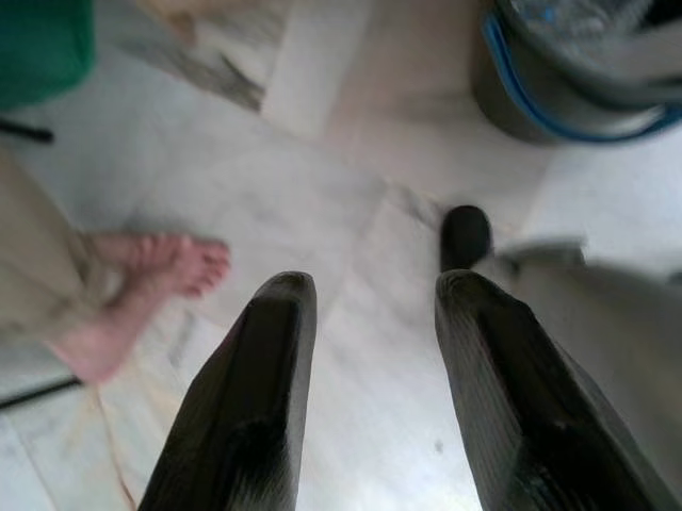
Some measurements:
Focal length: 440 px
Q1. Compute the depth of point (413, 207) in camera coordinates.
A1. approximately 626 millimetres

Q2. Give me the depth of point (38, 225).
A2. approximately 396 millimetres

Q3. Nearer to camera: point (468, 307), or point (355, 31)?
A3. point (468, 307)

Q4. Is point (290, 131) more remote from the camera than point (456, 274)?
A4. yes

Q5. What is the distance between point (290, 131) and point (85, 306), measured point to point?
A5. approximately 366 millimetres

Q6. From the camera, how far is point (85, 306)?
A6. approximately 468 millimetres

